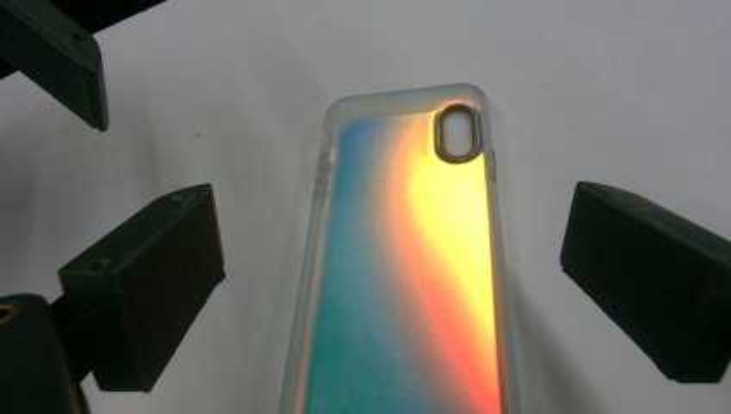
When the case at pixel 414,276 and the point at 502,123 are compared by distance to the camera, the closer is the case at pixel 414,276.
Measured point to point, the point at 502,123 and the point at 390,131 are 5.1 cm apart.
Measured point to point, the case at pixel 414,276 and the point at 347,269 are 2.7 cm apart.
